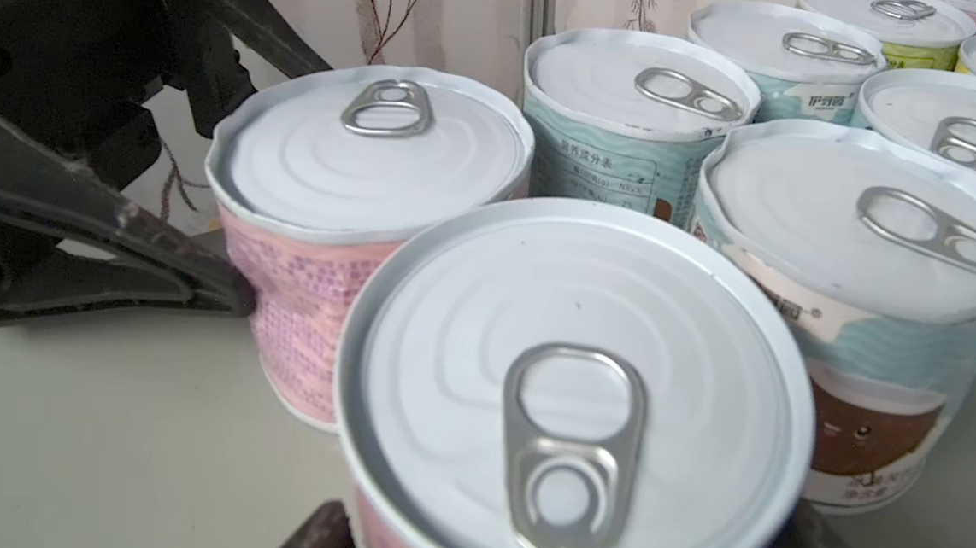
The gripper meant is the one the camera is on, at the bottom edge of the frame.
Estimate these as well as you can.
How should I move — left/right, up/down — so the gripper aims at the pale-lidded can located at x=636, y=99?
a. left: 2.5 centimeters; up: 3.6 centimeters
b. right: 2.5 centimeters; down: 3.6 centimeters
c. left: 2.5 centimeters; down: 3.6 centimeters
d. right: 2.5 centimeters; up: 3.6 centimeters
d

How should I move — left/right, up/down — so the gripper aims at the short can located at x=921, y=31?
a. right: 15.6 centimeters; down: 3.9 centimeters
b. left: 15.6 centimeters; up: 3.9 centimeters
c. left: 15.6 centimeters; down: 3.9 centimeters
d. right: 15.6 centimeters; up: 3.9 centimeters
d

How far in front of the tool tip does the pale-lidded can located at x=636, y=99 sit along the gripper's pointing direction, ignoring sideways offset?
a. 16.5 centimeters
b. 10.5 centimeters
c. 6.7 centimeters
b

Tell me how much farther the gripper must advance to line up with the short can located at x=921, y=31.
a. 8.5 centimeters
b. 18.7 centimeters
b

